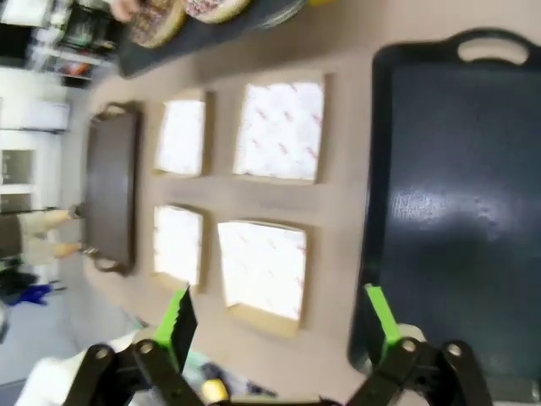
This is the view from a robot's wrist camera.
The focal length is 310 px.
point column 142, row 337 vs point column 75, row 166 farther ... Point column 75, row 166
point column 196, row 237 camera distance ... 0.49 meters
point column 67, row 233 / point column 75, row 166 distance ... 0.79 meters
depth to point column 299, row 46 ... 0.39 meters
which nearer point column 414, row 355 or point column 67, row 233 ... Point column 414, row 355
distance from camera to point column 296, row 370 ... 0.41 meters
